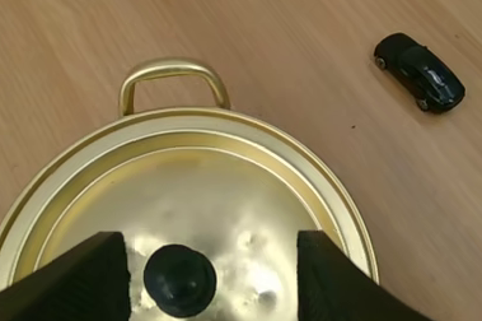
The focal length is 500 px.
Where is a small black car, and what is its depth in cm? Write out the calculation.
Pixel: (420, 71)
Edges: (385, 38), (454, 108)
Span in pixels = sqrt((454 - 385)^2 + (108 - 38)^2) = 98 px
Physical span ≈ 6.6 cm
Distance from the camera = focal length * physical span / span in pixels = 500 * 6.6 / 98 = 33.7 cm
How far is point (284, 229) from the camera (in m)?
0.23
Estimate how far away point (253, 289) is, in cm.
20.9
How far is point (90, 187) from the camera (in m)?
0.23
